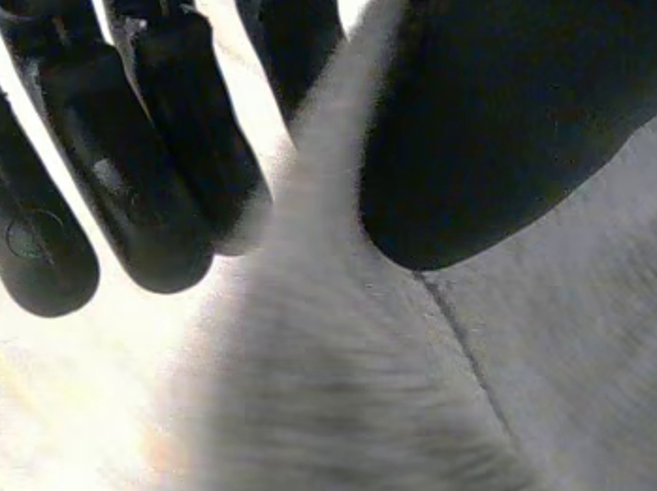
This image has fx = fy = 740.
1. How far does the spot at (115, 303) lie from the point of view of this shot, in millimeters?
598
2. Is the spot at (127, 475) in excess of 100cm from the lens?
no
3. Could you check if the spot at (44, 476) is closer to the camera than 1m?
yes
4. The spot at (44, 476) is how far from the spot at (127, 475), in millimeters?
68
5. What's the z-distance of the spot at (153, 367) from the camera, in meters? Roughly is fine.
0.58
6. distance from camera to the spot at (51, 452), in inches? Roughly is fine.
22
